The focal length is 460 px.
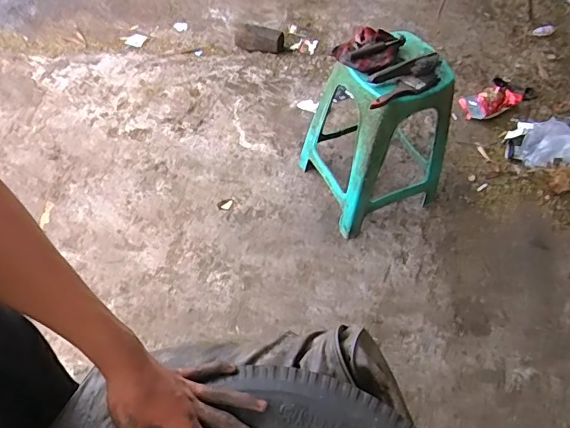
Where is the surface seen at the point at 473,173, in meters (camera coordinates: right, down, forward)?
(0.625, -0.134, 1.524)

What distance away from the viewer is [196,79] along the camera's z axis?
1876mm

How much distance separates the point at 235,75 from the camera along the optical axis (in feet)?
6.129

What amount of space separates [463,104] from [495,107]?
0.108 meters

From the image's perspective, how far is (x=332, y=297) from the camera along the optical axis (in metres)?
1.262

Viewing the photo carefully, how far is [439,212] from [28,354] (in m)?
1.186

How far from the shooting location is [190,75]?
187.5 centimetres

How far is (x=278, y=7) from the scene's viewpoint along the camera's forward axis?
7.077 ft

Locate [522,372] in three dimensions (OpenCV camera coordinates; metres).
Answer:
(0.609, 0.406, 1.187)

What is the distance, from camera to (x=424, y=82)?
105.7 centimetres

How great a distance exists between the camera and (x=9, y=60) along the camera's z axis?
1.878 metres

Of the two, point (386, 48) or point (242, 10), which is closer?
point (386, 48)

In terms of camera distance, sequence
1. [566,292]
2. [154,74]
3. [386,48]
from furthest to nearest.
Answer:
1. [154,74]
2. [566,292]
3. [386,48]

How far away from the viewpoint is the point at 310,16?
1987 millimetres

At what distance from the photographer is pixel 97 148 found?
5.131 feet

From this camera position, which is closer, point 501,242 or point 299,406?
point 299,406

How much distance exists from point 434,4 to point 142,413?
82.84 inches

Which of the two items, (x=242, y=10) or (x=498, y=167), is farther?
(x=242, y=10)

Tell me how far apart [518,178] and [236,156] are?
917 mm

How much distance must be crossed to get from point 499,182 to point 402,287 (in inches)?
20.01

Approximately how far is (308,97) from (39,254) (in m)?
1.440

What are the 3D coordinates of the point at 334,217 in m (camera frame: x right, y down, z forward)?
(0.149, 0.009, 1.397)

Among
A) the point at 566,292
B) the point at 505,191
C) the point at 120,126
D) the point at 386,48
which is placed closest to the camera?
the point at 386,48
